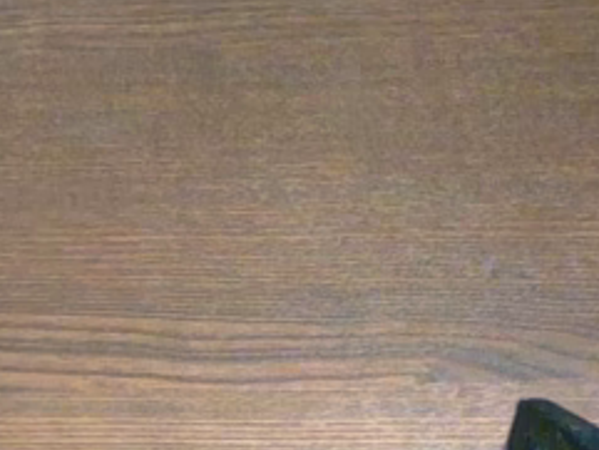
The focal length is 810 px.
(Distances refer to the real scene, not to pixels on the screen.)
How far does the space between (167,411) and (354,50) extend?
0.203 metres

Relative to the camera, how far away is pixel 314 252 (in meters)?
0.405

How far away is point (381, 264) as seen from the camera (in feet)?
1.340

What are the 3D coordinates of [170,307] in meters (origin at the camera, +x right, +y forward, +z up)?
(-0.063, 0.391, -0.040)

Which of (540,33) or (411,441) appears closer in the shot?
(411,441)

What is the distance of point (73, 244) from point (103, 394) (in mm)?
72

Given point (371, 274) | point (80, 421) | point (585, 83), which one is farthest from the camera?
point (585, 83)

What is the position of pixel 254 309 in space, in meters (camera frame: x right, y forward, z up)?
(-0.023, 0.396, -0.040)

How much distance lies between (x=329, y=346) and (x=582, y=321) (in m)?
0.119

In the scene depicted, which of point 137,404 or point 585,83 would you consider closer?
point 137,404

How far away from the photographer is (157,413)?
0.383 meters

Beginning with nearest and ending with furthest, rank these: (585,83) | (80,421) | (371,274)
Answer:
(80,421) → (371,274) → (585,83)

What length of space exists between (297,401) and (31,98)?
19.9cm

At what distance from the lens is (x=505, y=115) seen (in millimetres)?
429

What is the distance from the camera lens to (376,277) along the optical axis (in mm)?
407

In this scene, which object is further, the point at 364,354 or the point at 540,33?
the point at 540,33

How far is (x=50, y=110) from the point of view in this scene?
39.7cm

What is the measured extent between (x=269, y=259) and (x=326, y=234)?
3.1 centimetres

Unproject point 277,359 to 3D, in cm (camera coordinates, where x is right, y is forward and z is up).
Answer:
(-1.3, 39.4, -6.3)

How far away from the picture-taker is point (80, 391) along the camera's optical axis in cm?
37.9

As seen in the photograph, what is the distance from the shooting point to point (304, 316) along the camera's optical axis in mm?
399

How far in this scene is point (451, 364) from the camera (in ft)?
1.329
